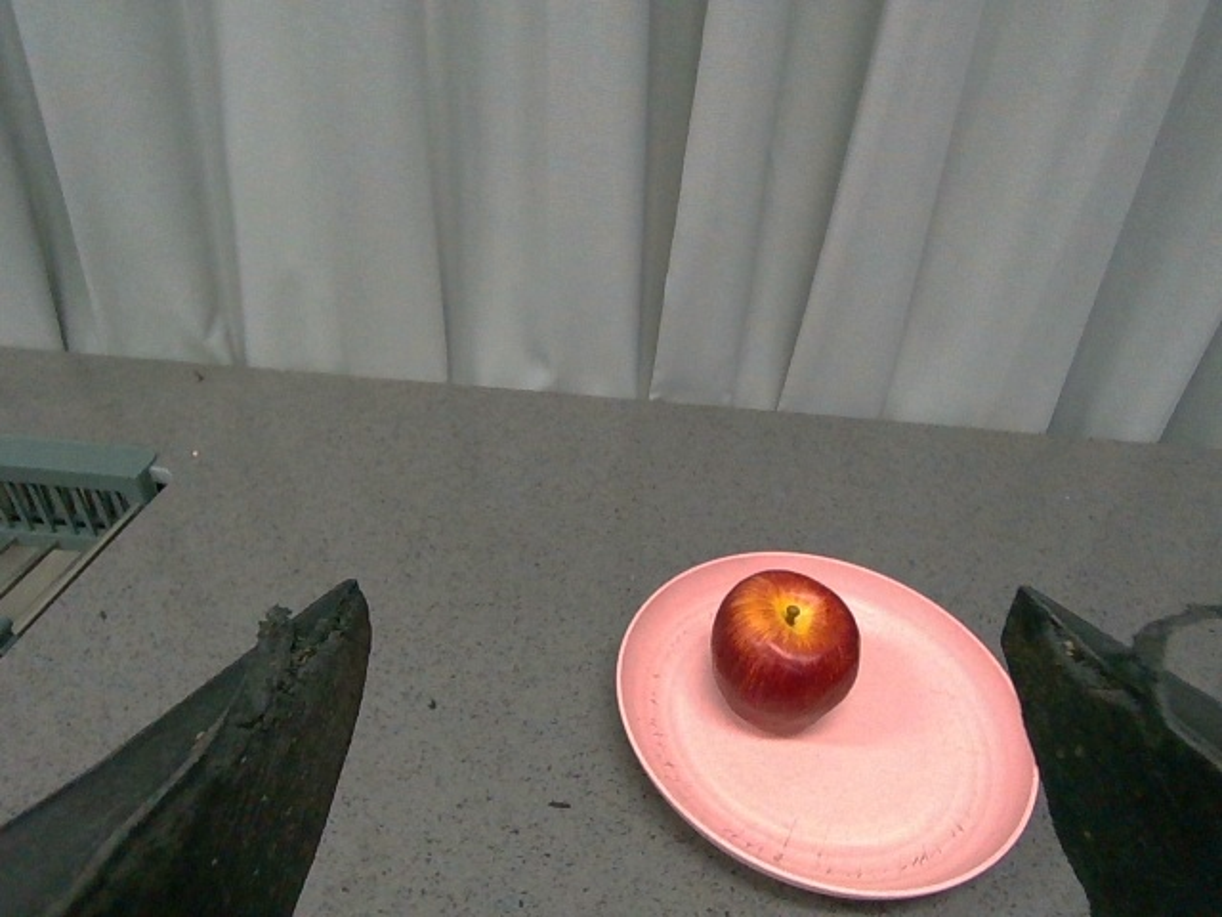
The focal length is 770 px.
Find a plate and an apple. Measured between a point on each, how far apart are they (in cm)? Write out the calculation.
Plate: at (902, 793), depth ≈ 39.4 cm
Apple: at (787, 639), depth ≈ 39.2 cm
Gap in the image plane ≈ 10.2 cm
Depth gap = 39.4 - 39.2 = 0.2 cm
Distance = √(gap in the image plane² + depth gap²) = √(10.2² + 0.2²) = 10.2 cm
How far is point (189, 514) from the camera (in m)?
0.568
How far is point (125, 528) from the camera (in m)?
0.552
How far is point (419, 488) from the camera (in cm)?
61.1
